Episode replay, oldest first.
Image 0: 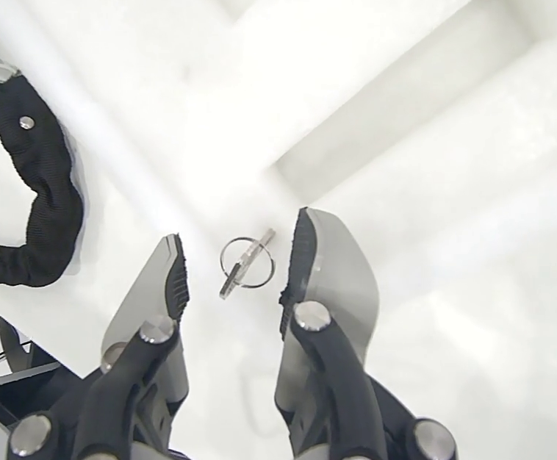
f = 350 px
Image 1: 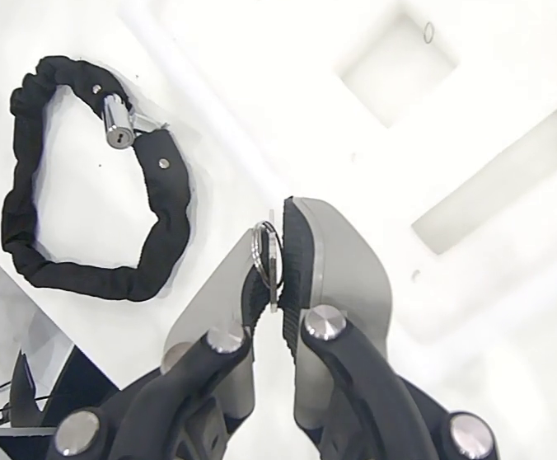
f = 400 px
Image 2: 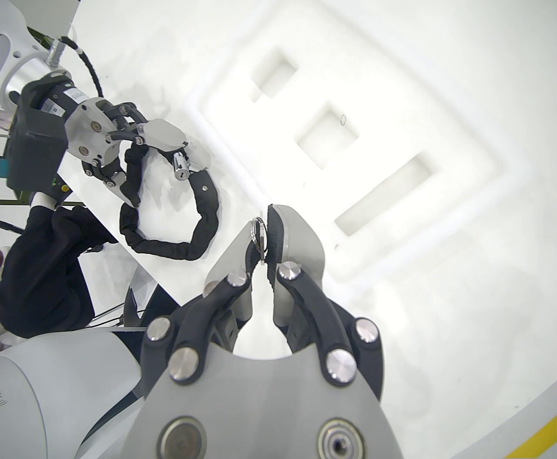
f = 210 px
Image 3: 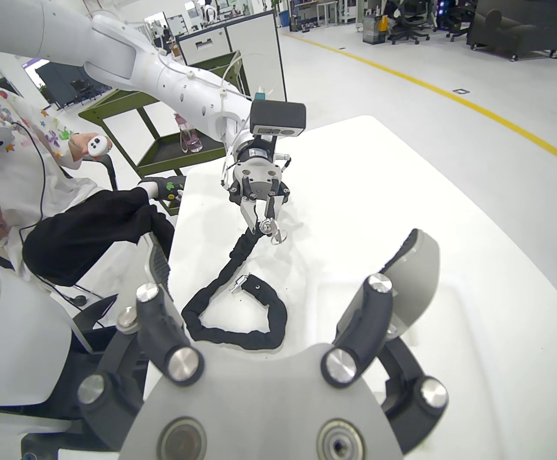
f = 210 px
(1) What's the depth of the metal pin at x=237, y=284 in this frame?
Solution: Around 36.2 centimetres.
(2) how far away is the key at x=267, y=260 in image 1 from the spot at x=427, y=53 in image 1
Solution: Approximately 16.0 centimetres.
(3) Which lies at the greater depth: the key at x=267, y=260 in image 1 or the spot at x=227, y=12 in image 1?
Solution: Farther: the spot at x=227, y=12 in image 1
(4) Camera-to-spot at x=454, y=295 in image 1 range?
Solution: About 20.7 centimetres.
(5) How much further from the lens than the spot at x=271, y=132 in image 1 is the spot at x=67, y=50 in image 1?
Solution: Something like 10.4 centimetres.
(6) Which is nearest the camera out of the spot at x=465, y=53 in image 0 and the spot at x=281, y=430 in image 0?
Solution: The spot at x=465, y=53 in image 0 is the nearer one.
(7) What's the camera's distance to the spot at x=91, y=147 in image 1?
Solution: 33.7 centimetres from the camera.
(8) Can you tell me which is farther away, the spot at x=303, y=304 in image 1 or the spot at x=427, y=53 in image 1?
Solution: The spot at x=427, y=53 in image 1 is farther.
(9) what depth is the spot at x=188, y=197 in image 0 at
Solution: Looks like 15.4 centimetres.
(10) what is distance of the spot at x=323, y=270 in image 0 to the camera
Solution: I'd say 9.4 centimetres.
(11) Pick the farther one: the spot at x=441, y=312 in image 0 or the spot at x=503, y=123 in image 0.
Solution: The farther one is the spot at x=441, y=312 in image 0.
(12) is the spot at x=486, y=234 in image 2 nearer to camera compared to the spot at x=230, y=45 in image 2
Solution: Yep.
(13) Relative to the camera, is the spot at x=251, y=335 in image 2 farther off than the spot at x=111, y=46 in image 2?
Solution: Nope.
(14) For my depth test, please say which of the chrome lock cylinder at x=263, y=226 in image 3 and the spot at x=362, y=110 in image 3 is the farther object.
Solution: The spot at x=362, y=110 in image 3 is further.
